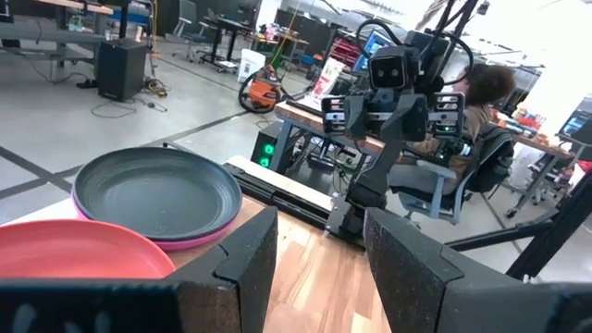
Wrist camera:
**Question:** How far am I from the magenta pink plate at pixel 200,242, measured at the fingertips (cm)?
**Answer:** about 26.6 centimetres

